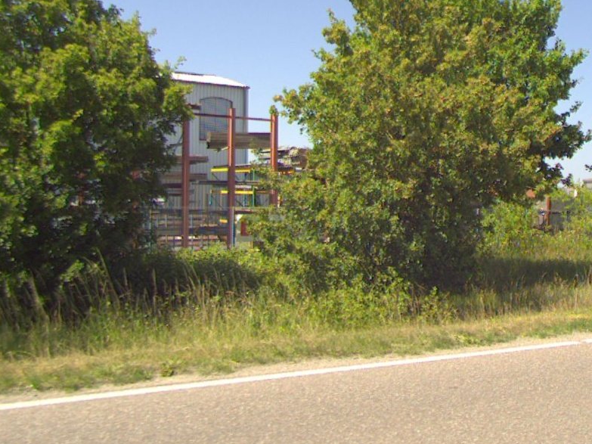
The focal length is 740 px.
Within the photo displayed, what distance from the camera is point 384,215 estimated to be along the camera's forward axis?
39.3 ft

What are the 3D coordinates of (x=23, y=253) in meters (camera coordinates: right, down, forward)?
(-4.87, 0.52, 14.18)

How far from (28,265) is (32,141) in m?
2.16

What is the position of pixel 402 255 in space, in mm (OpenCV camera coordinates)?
(1932, 572, 13210)

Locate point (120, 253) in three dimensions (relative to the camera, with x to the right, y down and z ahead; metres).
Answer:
(-3.32, 0.57, 14.85)

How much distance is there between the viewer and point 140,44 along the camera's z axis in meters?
15.2

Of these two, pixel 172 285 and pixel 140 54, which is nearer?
pixel 140 54

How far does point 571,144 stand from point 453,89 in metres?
8.06

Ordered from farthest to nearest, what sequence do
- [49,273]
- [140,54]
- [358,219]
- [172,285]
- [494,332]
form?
[172,285] → [140,54] → [49,273] → [358,219] → [494,332]

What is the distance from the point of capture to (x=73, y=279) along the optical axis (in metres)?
14.1

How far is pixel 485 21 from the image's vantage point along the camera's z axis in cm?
1286

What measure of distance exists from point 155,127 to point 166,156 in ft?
2.98

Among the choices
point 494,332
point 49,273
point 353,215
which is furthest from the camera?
point 49,273

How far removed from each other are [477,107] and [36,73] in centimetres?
760

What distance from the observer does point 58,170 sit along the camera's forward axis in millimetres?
13777

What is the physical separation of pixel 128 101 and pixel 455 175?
634 centimetres

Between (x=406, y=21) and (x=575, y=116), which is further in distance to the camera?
(x=575, y=116)

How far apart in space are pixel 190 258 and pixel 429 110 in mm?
7554

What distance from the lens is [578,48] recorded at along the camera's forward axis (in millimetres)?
18577

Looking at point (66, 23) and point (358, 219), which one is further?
point (66, 23)

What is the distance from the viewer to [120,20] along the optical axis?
612 inches

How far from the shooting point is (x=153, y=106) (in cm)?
1523

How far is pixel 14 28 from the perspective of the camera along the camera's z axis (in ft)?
50.8
